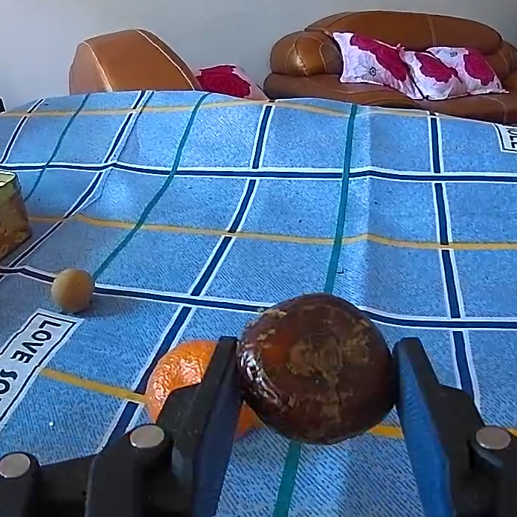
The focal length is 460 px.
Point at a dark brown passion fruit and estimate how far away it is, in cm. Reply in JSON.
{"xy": [316, 365], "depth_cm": 10.3}
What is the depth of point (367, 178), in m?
0.369
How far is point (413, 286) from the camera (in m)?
0.277
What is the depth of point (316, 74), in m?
2.458
